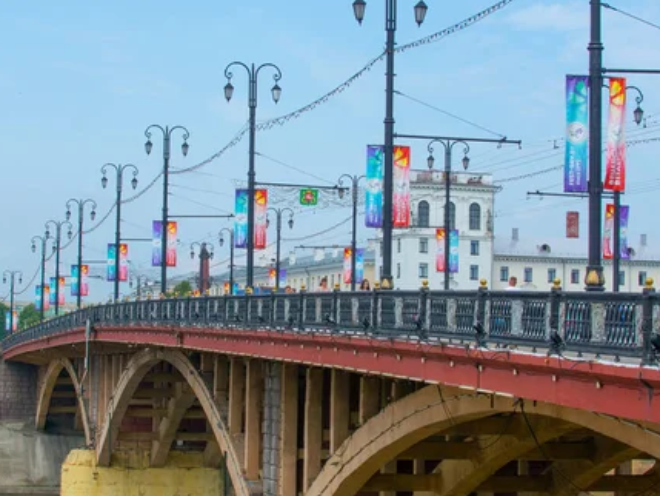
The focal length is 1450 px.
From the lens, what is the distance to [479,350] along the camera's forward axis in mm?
17023

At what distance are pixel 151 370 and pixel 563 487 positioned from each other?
26709 millimetres

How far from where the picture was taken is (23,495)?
7086 centimetres

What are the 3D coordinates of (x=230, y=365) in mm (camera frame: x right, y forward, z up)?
(-2449, 35588, -2882)

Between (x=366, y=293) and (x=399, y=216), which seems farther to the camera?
(x=399, y=216)

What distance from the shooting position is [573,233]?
47.2 metres

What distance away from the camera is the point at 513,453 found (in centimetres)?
2321

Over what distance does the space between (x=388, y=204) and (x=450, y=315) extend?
5.97 m

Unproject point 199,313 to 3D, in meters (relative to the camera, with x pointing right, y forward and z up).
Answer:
(-3.45, 38.31, -1.72)

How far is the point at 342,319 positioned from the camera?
24988mm

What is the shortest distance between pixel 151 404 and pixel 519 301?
3655 centimetres

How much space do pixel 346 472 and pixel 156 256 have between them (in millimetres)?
38184

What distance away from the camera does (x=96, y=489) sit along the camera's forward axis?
5233 cm

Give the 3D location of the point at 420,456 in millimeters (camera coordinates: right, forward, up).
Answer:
(1530, 24451, -3513)

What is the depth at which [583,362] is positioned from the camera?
1399 cm

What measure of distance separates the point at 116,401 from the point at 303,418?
20.5 m

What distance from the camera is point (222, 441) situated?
1386 inches

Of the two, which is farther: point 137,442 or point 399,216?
point 137,442

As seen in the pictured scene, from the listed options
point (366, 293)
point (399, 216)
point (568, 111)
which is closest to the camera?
point (568, 111)

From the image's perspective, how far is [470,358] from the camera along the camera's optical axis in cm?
1742

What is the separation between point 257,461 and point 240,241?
11579mm

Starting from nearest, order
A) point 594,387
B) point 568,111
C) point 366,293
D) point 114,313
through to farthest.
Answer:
point 594,387
point 568,111
point 366,293
point 114,313
